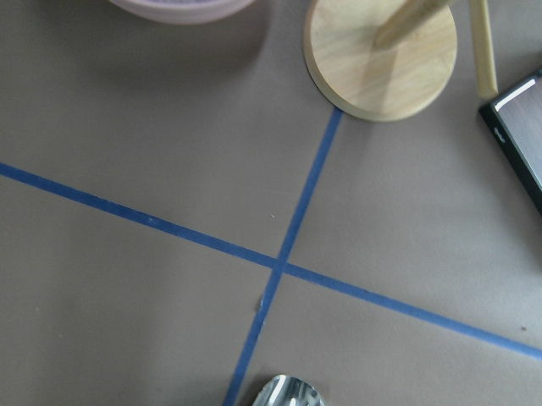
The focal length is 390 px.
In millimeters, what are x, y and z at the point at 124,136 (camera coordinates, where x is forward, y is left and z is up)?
(352, 132, 59)

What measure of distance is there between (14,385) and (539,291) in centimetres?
51.5

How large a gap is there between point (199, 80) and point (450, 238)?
0.961 ft

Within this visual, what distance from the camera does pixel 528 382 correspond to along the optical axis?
1.340 ft

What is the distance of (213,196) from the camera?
1.189ft

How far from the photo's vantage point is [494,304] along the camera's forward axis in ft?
1.326

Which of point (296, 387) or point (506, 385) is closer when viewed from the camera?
point (296, 387)

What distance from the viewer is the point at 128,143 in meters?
0.352

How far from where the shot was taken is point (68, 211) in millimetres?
344

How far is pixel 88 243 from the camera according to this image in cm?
34.5

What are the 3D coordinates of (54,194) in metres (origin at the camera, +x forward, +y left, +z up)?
(0.342, 0.190, 0.006)

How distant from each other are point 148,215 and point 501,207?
0.354 metres

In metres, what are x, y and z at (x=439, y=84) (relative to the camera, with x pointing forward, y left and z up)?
(0.379, -0.163, 0.114)

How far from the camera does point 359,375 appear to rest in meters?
0.380

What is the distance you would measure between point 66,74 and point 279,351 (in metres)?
0.318

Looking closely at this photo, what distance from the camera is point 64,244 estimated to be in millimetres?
342

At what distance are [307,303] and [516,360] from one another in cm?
23.4

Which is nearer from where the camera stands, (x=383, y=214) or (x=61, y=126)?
(x=61, y=126)

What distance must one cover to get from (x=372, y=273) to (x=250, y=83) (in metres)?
0.219

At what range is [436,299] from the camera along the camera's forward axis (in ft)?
1.291

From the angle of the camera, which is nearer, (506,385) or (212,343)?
(212,343)
